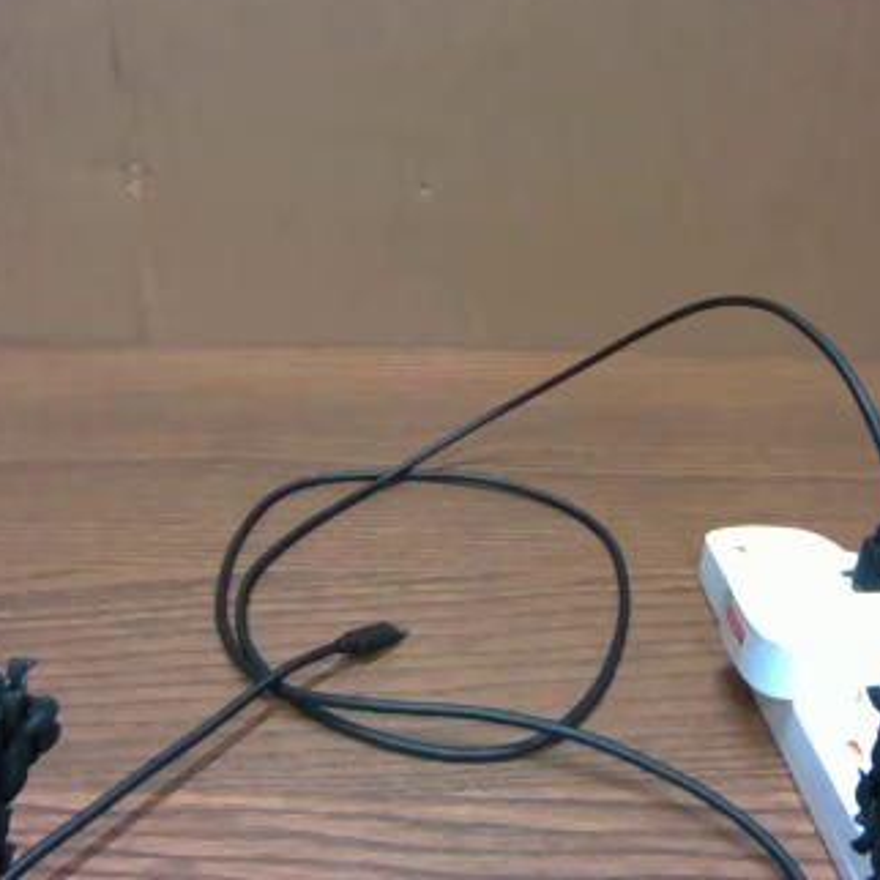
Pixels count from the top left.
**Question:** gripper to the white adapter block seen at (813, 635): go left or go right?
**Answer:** Right

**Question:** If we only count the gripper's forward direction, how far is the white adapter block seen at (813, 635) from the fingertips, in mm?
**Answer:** Roughly 165 millimeters

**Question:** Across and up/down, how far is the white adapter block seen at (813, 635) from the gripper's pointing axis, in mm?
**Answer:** 119 millimeters to the right / 130 millimeters down

